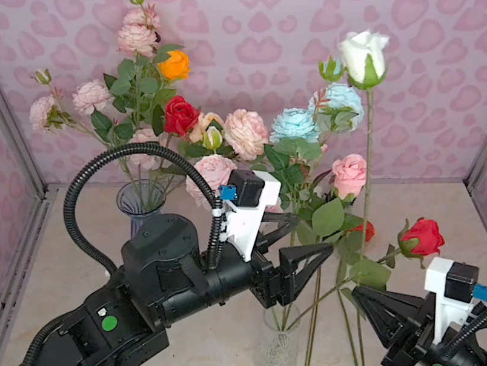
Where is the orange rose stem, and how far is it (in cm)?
(140, 88), 85.7 cm
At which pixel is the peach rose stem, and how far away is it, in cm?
(205, 120), 71.3 cm
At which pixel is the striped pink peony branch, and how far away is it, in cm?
(245, 131), 67.9 cm
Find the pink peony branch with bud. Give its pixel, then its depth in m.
(49, 112), 0.855 m
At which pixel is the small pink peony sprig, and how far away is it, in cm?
(139, 32), 79.6 cm
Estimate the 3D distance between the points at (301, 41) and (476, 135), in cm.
53.7
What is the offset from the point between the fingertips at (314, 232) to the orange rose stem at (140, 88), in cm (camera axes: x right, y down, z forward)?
-27.2, -26.4, 31.0
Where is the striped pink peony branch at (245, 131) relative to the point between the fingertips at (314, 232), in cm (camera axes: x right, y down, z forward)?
-7.9, -14.8, 13.2
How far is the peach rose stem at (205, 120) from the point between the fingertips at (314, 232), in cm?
27.8
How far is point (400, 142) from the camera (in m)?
1.177
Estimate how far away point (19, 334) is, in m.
0.958
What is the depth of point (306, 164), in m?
0.675
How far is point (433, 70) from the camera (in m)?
1.025
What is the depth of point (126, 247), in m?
0.413
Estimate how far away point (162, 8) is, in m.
0.921
